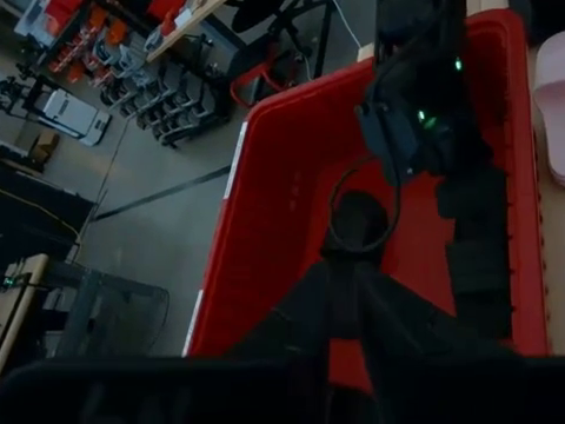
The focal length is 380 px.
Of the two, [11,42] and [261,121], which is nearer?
[261,121]

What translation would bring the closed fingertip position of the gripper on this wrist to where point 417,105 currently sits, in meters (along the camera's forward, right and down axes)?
(0.229, 0.104, -0.117)

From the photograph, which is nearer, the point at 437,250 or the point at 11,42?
the point at 437,250

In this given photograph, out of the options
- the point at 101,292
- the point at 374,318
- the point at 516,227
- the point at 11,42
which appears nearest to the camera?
the point at 374,318

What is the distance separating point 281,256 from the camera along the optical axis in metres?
0.671

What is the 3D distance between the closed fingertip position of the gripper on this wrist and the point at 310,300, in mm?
32

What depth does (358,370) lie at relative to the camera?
575mm

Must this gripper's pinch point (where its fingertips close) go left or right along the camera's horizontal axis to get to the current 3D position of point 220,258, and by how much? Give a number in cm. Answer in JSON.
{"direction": "left", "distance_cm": 10.9}

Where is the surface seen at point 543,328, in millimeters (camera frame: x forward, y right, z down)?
(279, 202, 90)

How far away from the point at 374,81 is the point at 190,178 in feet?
9.521

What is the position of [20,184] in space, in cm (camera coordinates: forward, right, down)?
(391.7, -257.5, -27.1)

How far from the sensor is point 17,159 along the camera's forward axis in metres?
5.073

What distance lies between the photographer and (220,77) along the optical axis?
299.1 cm

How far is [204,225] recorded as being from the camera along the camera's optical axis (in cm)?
268.3

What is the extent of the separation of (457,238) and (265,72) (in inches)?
86.99

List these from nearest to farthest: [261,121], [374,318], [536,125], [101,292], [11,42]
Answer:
[374,318]
[536,125]
[261,121]
[101,292]
[11,42]

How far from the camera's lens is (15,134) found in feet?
16.723

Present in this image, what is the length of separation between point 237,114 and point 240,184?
8.132 ft

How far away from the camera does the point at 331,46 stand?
2526 mm

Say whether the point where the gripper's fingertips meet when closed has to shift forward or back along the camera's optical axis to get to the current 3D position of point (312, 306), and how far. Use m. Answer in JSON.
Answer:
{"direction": "back", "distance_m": 0.032}

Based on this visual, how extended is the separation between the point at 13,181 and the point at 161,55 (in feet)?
7.445

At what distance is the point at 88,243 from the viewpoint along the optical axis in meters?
4.066

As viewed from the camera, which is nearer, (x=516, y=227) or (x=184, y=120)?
(x=516, y=227)

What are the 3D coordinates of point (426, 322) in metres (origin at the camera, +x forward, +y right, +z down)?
(0.068, 0.026, 0.020)

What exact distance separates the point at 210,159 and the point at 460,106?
9.039 ft

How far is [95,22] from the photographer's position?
2.349 meters

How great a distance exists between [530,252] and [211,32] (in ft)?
9.612
